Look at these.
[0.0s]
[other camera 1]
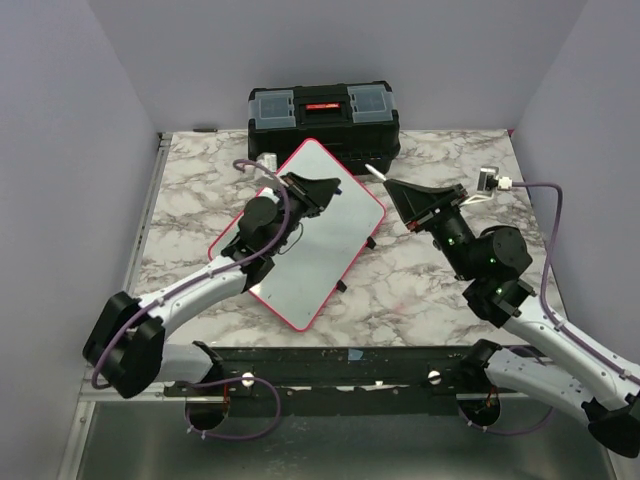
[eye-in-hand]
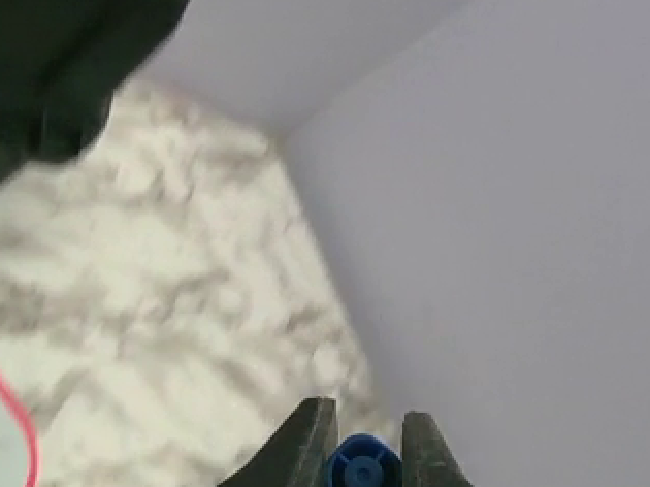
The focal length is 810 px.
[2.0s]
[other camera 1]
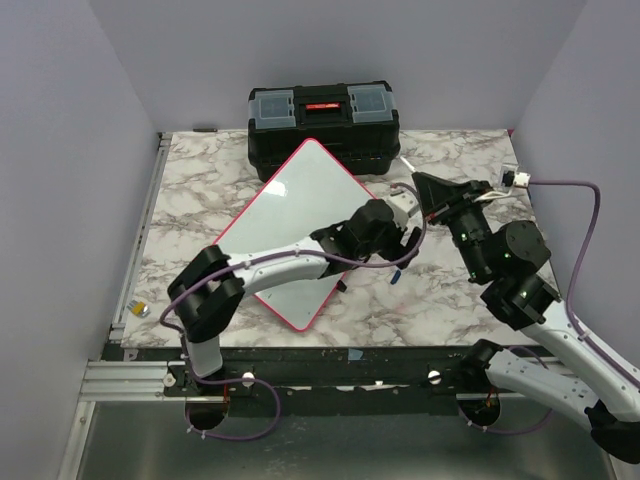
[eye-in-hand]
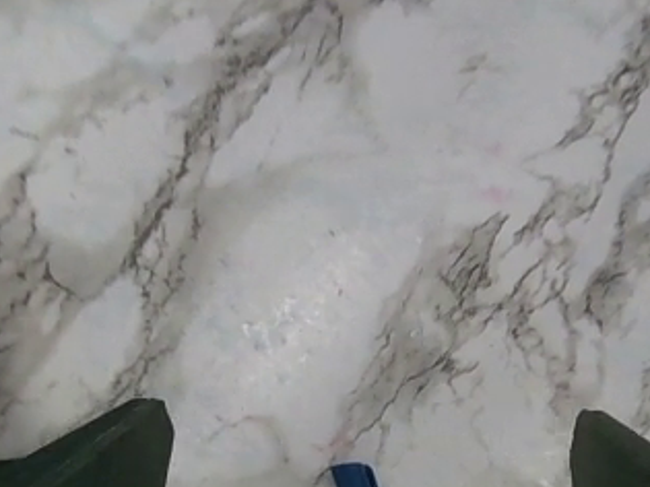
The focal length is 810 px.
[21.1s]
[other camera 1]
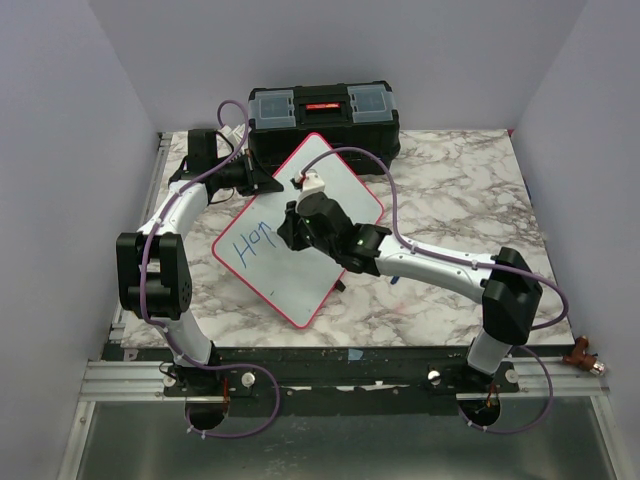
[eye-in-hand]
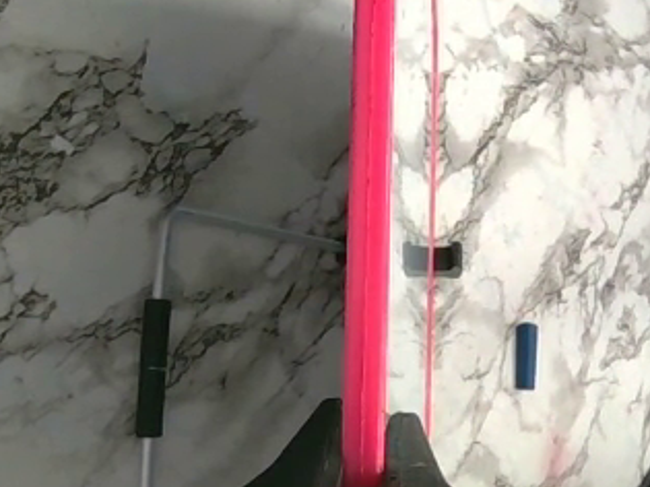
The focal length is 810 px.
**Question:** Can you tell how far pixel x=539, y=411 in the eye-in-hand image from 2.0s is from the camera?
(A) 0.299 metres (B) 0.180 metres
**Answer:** (A)

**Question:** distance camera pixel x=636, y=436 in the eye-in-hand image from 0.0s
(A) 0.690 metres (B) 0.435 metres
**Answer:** (A)

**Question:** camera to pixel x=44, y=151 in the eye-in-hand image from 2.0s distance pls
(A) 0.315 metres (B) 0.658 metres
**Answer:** (A)

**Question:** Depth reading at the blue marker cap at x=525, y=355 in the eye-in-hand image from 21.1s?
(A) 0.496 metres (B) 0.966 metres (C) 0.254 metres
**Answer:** (A)

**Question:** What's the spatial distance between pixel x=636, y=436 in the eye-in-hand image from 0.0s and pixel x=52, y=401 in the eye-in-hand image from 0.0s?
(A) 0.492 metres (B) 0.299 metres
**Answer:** (A)

